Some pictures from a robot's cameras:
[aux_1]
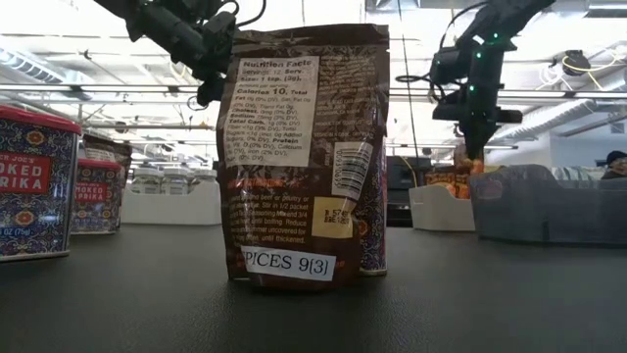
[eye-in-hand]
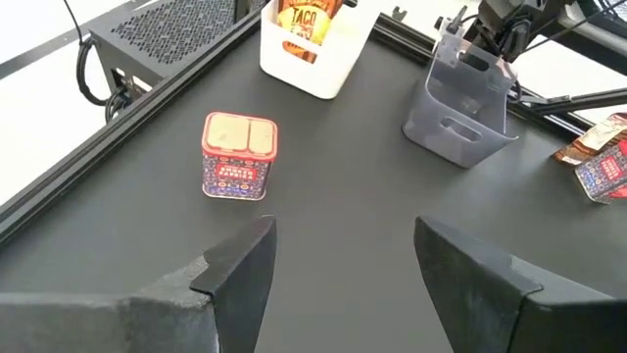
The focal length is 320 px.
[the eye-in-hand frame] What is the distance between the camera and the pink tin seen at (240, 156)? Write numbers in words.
eleven inches
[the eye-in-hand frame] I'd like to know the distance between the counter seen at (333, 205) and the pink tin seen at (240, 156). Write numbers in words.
five inches
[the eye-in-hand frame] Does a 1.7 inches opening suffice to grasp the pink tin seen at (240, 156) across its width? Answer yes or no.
no
